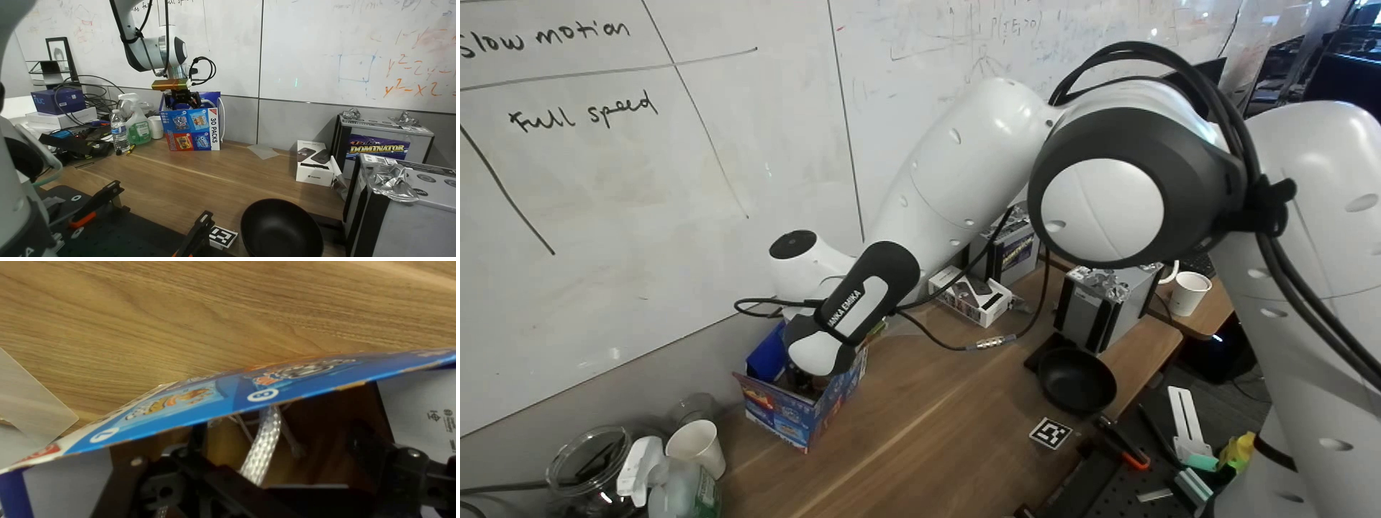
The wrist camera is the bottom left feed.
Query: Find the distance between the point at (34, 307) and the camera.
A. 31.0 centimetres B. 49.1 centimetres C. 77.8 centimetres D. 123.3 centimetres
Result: A.
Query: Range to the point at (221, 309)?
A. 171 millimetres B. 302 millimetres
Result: B.
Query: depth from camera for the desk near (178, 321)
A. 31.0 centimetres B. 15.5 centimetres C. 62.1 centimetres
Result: A.
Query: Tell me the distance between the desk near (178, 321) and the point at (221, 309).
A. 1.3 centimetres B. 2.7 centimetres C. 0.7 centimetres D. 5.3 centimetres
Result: D.
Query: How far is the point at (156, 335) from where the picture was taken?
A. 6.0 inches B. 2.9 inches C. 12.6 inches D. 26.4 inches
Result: C.
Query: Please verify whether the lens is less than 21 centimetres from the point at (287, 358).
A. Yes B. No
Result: B.
